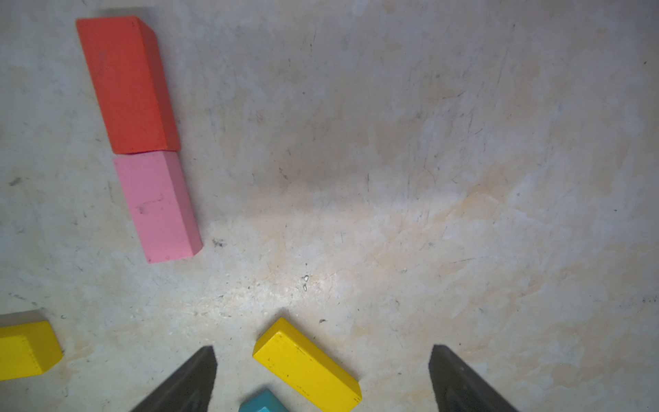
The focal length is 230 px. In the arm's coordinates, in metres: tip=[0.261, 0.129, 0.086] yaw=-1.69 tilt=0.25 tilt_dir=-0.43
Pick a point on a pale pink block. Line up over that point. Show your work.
Pale pink block: pixel (149, 172)
Going straight down, the gripper lands at: (319, 266)
Gap right in the image ≈ -0.095 m
Gap up in the image ≈ 0.063 m
Image right, in the arm's axes = (cos(yaw), sin(yaw)) = (cos(-1.69), sin(-1.69)) = (-0.119, -0.993)
Image up, in the arm's axes = (-sin(yaw), cos(yaw)) = (0.993, -0.119)
Move = gap right * image right + gap up * image up = -0.095 * (-0.119, -0.993) + 0.063 * (0.993, -0.119) = (0.074, 0.087) m
New position = tip + move = (0.261, 0.129) + (0.074, 0.087) = (0.335, 0.216) m
Distance to move = sqrt(0.074^2 + 0.087^2) = 0.114 m
Lined up already (within 0.02 m)? 0.114 >= 0.02, so no
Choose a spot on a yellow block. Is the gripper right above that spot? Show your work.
Yellow block: pixel (285, 351)
Going straight down, the gripper lands at: (319, 266)
Gap right in the image ≈ -0.025 m
Gap up in the image ≈ -0.052 m
Image right, in the arm's axes = (cos(yaw), sin(yaw)) = (cos(-1.69), sin(-1.69)) = (-0.119, -0.993)
Image up, in the arm's axes = (-sin(yaw), cos(yaw)) = (0.993, -0.119)
Move = gap right * image right + gap up * image up = -0.025 * (-0.119, -0.993) + (-0.052) * (0.993, -0.119) = (-0.049, 0.031) m
New position = tip + move = (0.261, 0.129) + (-0.049, 0.031) = (0.212, 0.160) m
Distance to move = sqrt((-0.049)^2 + 0.031^2) = 0.058 m
Lined up (within 0.02 m)? 0.058 >= 0.02, so no
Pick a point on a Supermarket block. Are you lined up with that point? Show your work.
Supermarket block: pixel (120, 43)
Going straight down, the gripper lands at: (319, 266)
Gap right in the image ≈ -0.099 m
Gap up in the image ≈ 0.122 m
Image right, in the arm's axes = (cos(yaw), sin(yaw)) = (cos(-1.69), sin(-1.69)) = (-0.119, -0.993)
Image up, in the arm's axes = (-sin(yaw), cos(yaw)) = (0.993, -0.119)
Move = gap right * image right + gap up * image up = -0.099 * (-0.119, -0.993) + 0.122 * (0.993, -0.119) = (0.133, 0.084) m
New position = tip + move = (0.261, 0.129) + (0.133, 0.084) = (0.394, 0.213) m
Distance to move = sqrt(0.133^2 + 0.084^2) = 0.157 m
Lined up (within 0.02 m)? 0.157 >= 0.02, so no
